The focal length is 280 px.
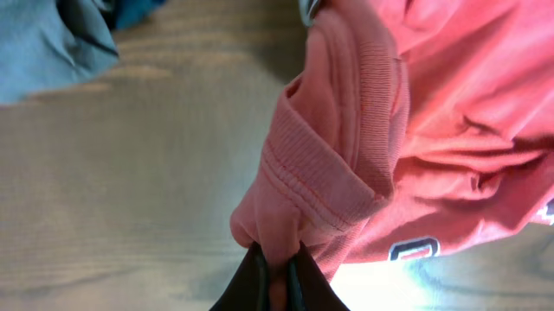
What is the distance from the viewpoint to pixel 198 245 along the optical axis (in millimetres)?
278

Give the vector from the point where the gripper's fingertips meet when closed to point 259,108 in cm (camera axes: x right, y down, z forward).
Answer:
(-1.7, -7.5, 15.1)

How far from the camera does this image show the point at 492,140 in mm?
217

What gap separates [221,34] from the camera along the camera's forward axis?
9.36 inches

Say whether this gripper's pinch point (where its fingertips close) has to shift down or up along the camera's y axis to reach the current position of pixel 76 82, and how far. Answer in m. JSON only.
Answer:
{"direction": "up", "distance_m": 0.079}

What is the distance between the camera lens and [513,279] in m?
0.253

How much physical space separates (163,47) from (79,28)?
0.095m

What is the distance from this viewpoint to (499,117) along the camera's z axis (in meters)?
0.213

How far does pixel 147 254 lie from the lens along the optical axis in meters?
0.286

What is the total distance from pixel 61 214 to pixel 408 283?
1.160ft

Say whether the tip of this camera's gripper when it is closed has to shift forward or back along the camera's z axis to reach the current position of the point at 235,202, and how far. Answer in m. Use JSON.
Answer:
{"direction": "forward", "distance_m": 0.170}

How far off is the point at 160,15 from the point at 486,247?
0.353 metres

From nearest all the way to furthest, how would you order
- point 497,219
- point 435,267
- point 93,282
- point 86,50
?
point 86,50 < point 497,219 < point 435,267 < point 93,282

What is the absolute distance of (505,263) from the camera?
251 mm

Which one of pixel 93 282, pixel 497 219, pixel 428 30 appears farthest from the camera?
pixel 93 282

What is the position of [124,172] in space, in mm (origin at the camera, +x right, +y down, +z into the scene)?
(-151, 16, 271)

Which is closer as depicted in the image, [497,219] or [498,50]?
[498,50]

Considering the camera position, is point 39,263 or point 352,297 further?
point 39,263

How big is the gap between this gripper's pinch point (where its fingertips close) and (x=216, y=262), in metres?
0.208

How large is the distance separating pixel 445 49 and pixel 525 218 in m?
0.143

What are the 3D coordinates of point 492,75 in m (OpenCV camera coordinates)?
(0.160, -0.060, 0.208)

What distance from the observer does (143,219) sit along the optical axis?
279mm

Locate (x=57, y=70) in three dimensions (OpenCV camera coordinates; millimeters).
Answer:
(-127, -49, 159)

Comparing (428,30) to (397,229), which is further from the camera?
(397,229)

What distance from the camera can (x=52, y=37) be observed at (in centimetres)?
14.3

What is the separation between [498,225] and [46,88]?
0.332 meters

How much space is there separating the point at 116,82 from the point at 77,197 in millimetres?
125
